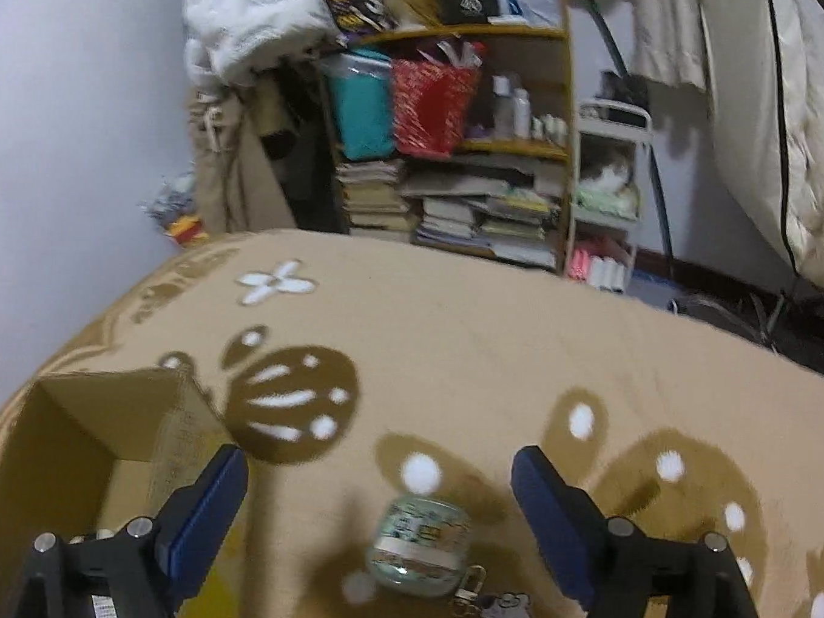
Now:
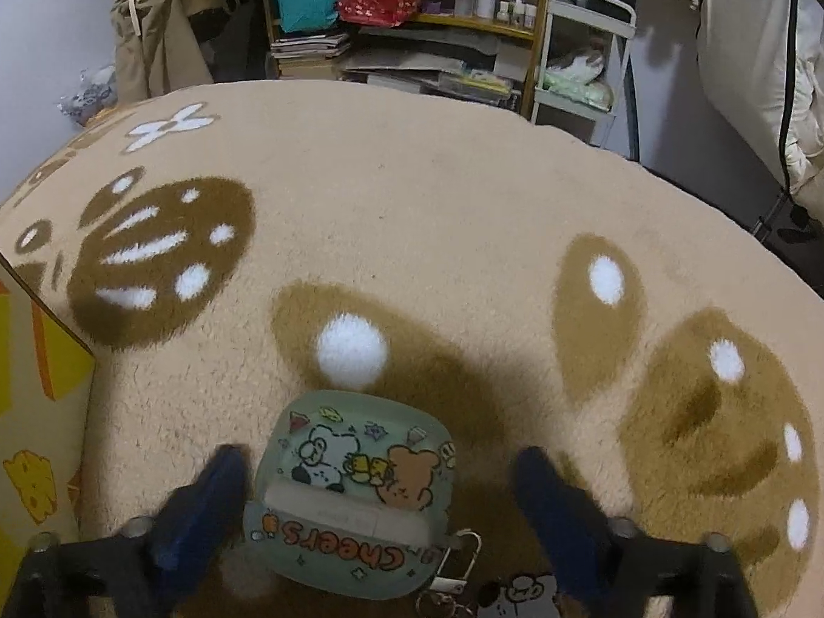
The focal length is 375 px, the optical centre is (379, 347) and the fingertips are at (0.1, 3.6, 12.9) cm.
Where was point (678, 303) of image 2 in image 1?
[635, 429]
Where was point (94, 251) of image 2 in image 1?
[240, 392]
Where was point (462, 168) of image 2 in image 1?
[495, 344]
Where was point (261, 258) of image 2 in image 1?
[366, 415]
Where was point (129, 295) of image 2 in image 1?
[276, 430]
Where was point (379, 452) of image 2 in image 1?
[434, 525]
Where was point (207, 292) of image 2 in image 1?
[333, 435]
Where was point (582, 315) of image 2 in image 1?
[559, 447]
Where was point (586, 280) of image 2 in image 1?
[566, 423]
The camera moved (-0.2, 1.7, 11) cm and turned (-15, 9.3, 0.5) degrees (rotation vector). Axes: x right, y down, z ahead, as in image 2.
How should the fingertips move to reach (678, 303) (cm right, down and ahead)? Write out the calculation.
Match in image 1: (635, 429)
Lens distortion: too large to triangulate
Estimated depth ≈ 13.8 cm
Right of the camera ≈ 14.5 cm
Down from the camera ≈ -2.1 cm
From the fingertips = (right, down, depth) − fingertips = (14.5, -2.1, 13.8) − (0.1, 3.6, 12.9) = (14.4, -5.7, 0.9) cm
Between the fingers? no
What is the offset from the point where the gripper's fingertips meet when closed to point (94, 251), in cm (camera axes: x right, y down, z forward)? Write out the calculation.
Match in image 1: (240, 392)
Lens distortion: too large to triangulate
Estimated depth ≈ 15.4 cm
Right of the camera ≈ -15.4 cm
Down from the camera ≈ -5.2 cm
From the fingertips = (right, down, depth) − fingertips = (-15.4, -5.2, 15.4) − (0.1, 3.6, 12.9) = (-15.5, -8.8, 2.5) cm
Between the fingers? no
